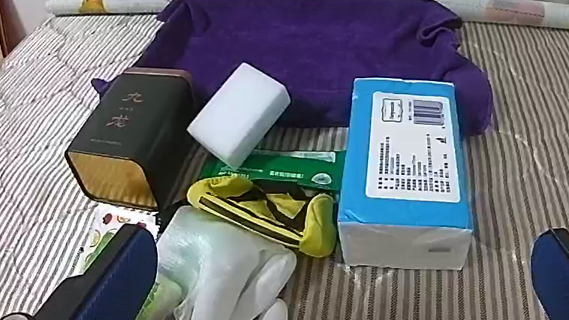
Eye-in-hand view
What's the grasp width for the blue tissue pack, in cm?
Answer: 8.6 cm
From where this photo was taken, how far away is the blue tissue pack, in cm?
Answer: 30.4 cm
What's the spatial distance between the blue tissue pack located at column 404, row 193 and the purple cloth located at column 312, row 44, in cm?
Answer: 28.7 cm
